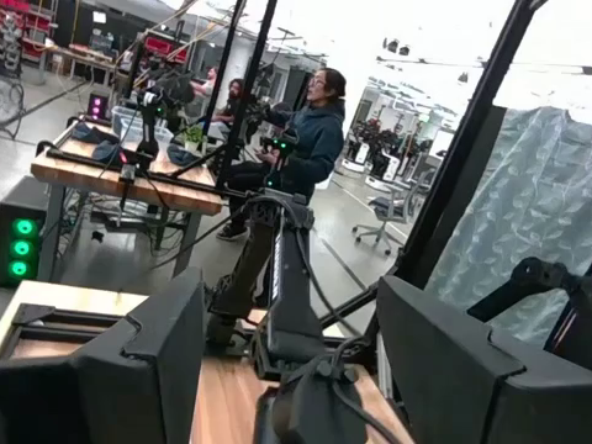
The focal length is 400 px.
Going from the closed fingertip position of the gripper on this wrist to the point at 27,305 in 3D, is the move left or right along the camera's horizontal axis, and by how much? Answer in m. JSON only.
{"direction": "left", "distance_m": 0.529}

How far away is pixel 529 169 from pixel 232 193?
1954 mm

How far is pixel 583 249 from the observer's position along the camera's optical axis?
2.348 meters

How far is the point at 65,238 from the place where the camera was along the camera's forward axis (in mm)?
2326

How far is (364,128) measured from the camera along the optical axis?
18.091 feet

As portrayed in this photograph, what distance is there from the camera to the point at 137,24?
4.910 meters

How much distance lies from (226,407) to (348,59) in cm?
517.4

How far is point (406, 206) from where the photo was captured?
202.89 inches

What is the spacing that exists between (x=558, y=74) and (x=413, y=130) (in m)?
1.842

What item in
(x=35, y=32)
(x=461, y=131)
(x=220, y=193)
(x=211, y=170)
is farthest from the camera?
(x=35, y=32)

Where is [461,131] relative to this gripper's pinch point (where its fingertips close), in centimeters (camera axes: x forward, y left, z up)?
(71.1, -32.9, 20.3)

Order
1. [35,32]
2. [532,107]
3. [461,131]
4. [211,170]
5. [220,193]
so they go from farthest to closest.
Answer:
[35,32], [532,107], [211,170], [220,193], [461,131]

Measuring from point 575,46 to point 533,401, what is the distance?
4651mm

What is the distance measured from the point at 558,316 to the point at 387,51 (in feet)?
12.889

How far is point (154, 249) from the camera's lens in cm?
289.7

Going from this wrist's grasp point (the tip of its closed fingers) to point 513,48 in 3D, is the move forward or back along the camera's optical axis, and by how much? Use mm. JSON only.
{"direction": "forward", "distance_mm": 653}

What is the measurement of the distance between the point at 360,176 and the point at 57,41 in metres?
4.346

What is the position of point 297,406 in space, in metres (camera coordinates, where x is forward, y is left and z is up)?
(0.316, -0.001, -0.147)

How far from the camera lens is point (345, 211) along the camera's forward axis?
5.544 meters

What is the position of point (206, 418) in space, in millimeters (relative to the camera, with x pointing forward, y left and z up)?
(665, 152, -333)

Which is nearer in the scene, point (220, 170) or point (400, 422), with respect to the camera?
point (400, 422)

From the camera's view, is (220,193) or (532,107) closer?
(220,193)

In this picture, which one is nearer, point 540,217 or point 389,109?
point 540,217

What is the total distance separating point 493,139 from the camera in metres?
2.866

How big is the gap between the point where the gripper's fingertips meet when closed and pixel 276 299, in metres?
0.352

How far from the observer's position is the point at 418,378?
8.2 cm

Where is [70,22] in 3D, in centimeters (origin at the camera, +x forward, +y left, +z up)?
(479.4, 278.7, 246.7)
